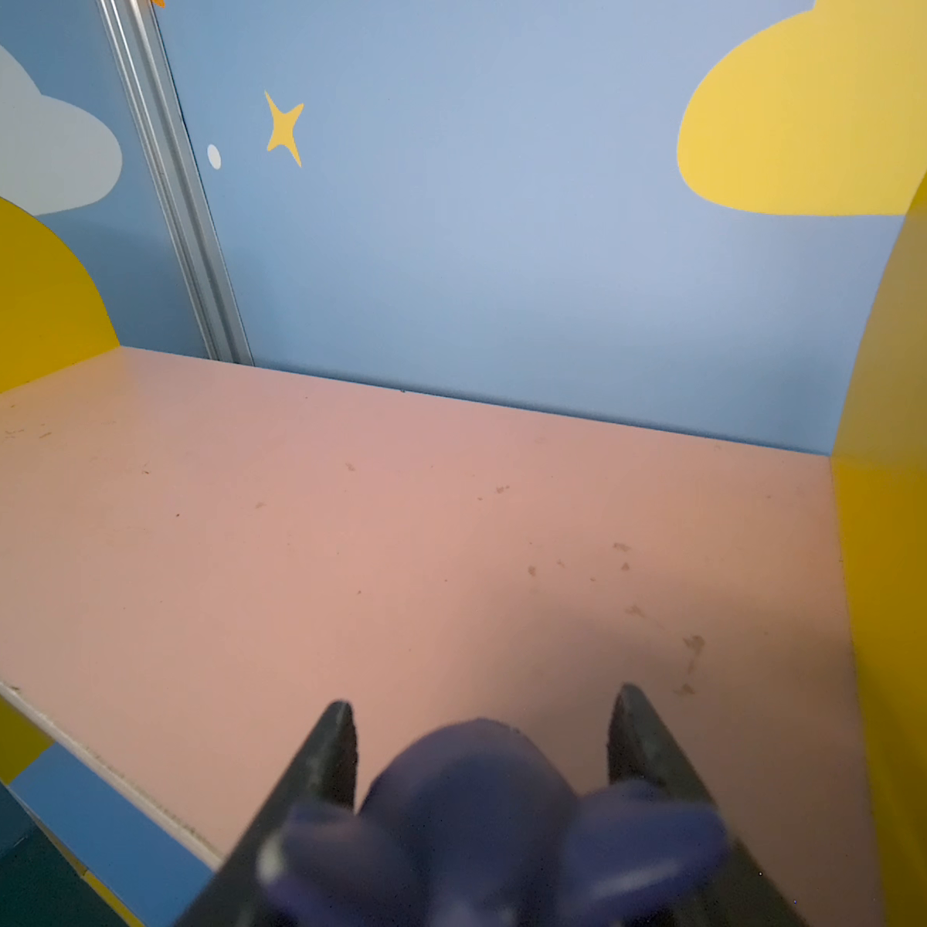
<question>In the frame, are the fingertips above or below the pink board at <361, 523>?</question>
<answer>below</answer>
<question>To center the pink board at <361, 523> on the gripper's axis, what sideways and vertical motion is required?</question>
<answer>left 39 millimetres, down 29 millimetres</answer>
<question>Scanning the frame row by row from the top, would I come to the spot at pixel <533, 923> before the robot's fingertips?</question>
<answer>no</answer>
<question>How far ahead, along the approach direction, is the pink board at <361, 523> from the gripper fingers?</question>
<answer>101 millimetres</answer>
